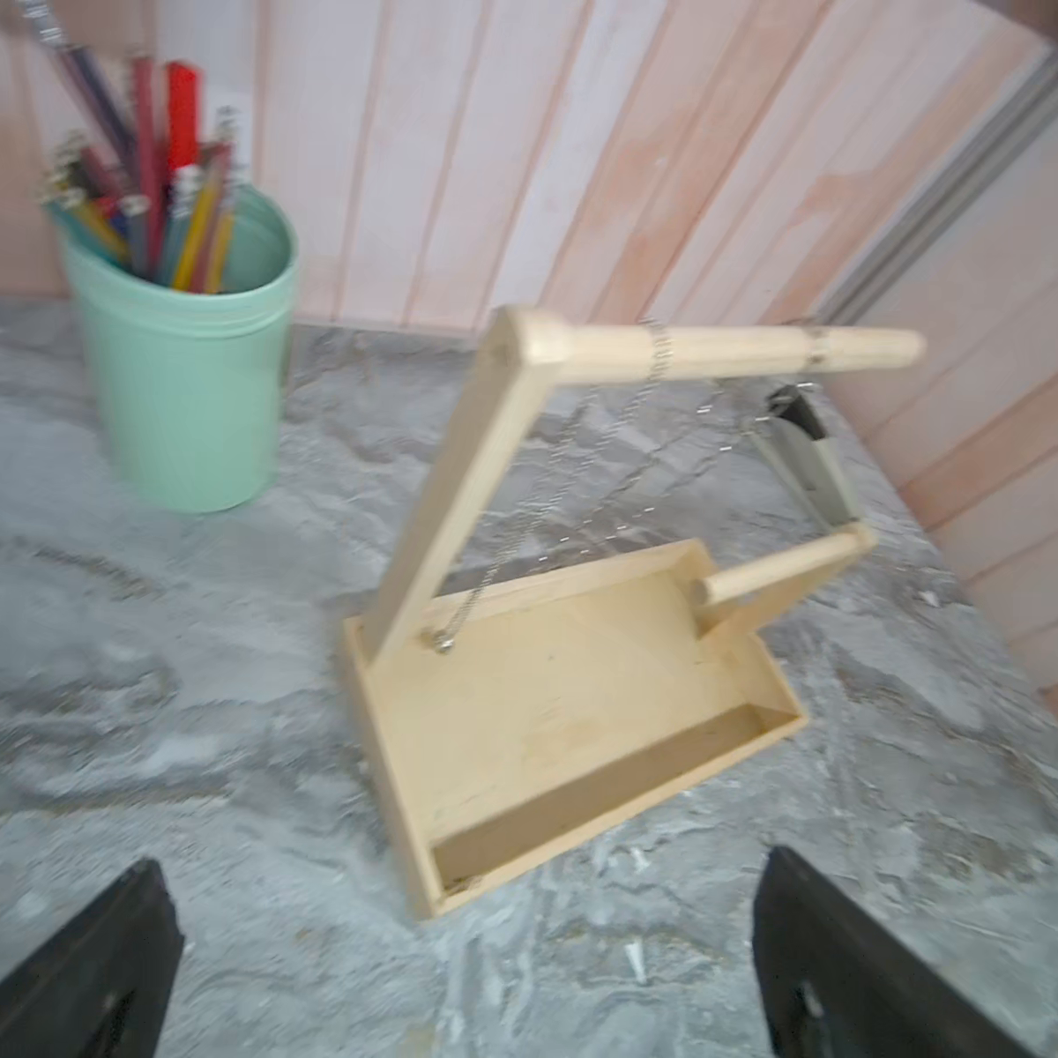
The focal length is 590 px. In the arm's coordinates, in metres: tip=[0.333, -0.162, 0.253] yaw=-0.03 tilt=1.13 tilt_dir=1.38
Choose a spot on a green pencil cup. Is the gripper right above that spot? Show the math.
Green pencil cup: at (186, 354)
Where the gripper would land: (301, 961)
Error right in the picture ≈ -0.101 m
Error up in the picture ≈ 0.216 m
Picture right, in the arm's axes = (cos(yaw), sin(yaw)) = (cos(-0.03), sin(-0.03)) = (1.000, -0.030)
Picture up, in the arm's axes = (-sin(yaw), cos(yaw)) = (0.030, 1.000)
Move = error right × picture right + error up × picture up = -0.101 × (1.000, -0.030) + 0.216 × (0.030, 1.000) = (-0.095, 0.219) m
Target = tip + move = (0.333, -0.162) + (-0.095, 0.219) = (0.238, 0.057) m
Distance to move = √((-0.095)² + 0.219²) = 0.239 m
Lined up (within 0.02 m)? 0.239 ≥ 0.02, so no
